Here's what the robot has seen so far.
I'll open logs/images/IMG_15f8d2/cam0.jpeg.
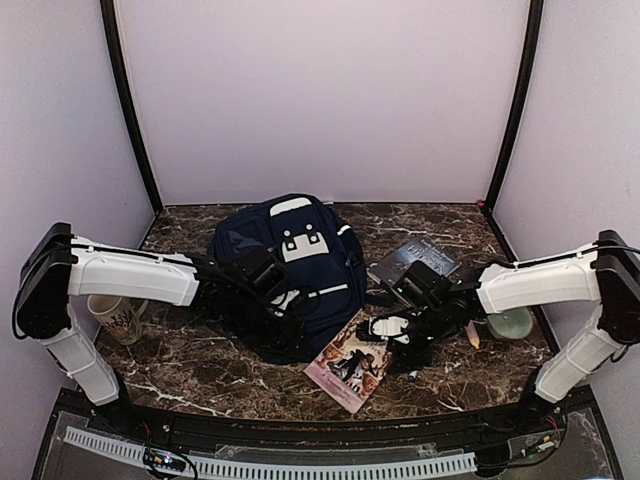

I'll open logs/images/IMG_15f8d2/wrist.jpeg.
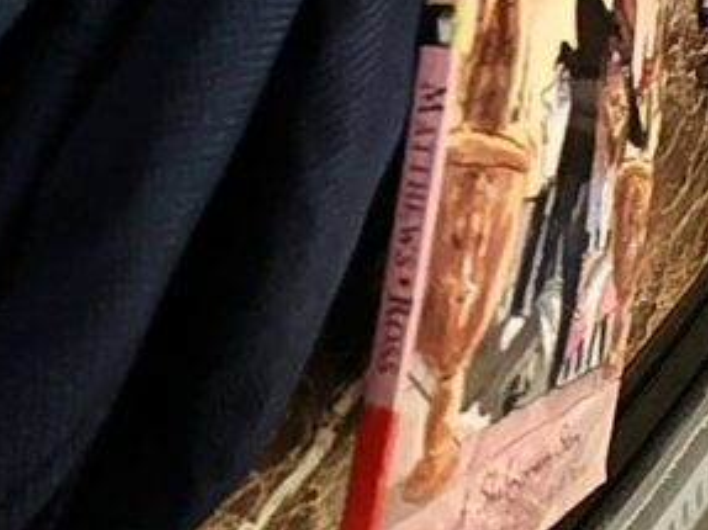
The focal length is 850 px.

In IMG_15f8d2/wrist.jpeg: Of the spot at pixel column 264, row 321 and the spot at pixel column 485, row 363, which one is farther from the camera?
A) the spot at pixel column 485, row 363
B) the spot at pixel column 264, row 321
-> A
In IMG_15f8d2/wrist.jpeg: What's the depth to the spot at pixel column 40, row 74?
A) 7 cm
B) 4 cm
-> A
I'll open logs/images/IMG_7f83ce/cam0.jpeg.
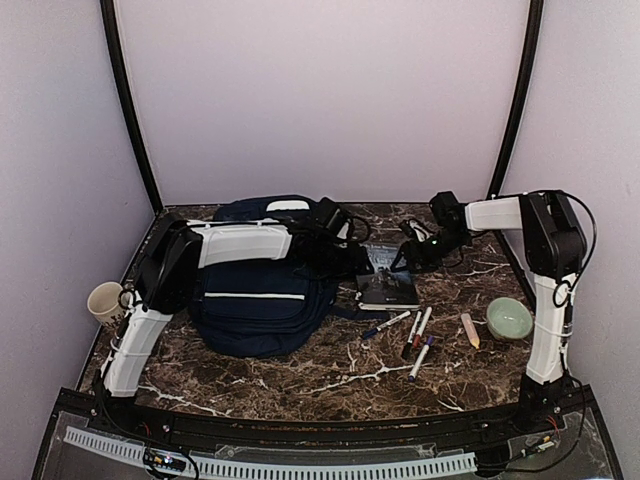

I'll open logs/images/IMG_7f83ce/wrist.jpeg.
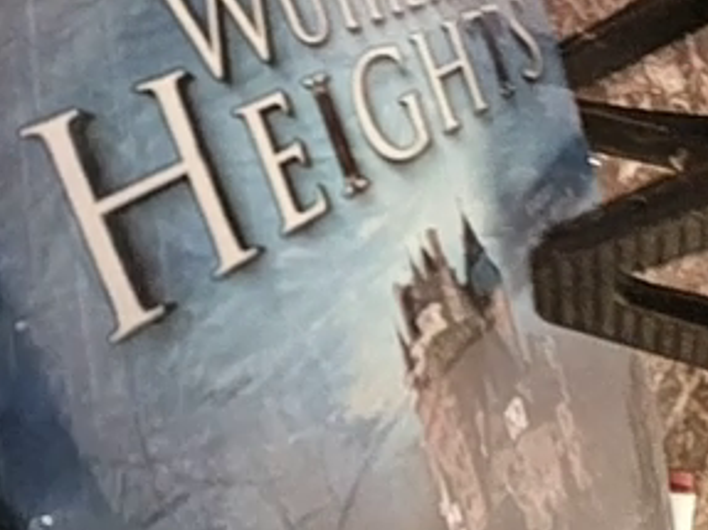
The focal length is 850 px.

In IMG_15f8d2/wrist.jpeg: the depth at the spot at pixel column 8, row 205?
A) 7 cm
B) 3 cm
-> A
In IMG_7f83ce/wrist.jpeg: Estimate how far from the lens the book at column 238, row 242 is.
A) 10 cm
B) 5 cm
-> A
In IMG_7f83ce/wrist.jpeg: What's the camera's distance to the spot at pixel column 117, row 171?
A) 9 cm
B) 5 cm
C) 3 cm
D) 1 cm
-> A
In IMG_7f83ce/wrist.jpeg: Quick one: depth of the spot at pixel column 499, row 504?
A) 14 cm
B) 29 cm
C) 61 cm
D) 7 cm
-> A
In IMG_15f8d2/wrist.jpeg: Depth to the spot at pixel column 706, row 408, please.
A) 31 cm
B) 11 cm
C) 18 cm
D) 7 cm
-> A
